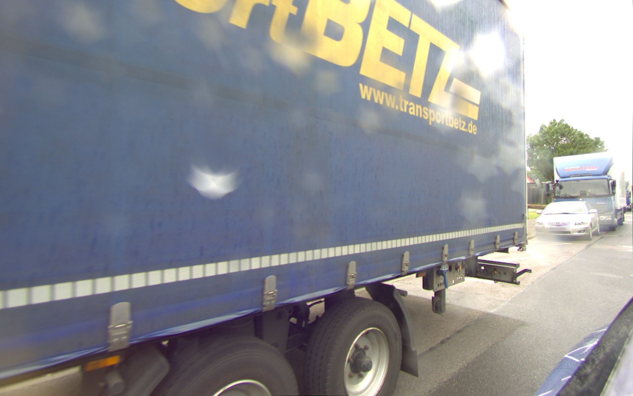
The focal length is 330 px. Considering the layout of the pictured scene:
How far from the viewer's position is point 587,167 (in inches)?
629

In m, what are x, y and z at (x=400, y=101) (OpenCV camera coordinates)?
(0.55, -0.56, 2.04)

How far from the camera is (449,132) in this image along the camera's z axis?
108 inches

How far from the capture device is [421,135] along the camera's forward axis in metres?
2.45

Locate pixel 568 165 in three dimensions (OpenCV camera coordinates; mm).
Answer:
(13060, -1414, 16690)

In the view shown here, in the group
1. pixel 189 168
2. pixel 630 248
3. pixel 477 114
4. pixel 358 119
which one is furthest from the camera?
pixel 630 248

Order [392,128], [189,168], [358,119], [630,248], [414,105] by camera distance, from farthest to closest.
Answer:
[630,248] → [414,105] → [392,128] → [358,119] → [189,168]

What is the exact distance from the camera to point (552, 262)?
25.2 feet

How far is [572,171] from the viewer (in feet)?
53.5

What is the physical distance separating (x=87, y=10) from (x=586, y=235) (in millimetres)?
15266

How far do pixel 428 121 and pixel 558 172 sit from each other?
1963cm

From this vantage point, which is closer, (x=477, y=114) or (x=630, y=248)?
(x=477, y=114)

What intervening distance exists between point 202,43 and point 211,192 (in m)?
0.53

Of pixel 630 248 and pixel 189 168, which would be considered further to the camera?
pixel 630 248

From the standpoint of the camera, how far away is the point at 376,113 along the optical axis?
2.11 m

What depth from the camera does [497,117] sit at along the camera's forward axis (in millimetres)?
3444

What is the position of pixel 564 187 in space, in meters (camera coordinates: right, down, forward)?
(13.33, -0.36, 17.28)

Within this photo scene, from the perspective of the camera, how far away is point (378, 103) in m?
1.88

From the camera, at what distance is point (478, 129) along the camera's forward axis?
3089 mm

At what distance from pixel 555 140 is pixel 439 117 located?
49266 mm

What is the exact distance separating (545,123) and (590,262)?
42519mm

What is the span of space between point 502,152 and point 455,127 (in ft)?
3.47

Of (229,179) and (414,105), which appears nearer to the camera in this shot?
(229,179)
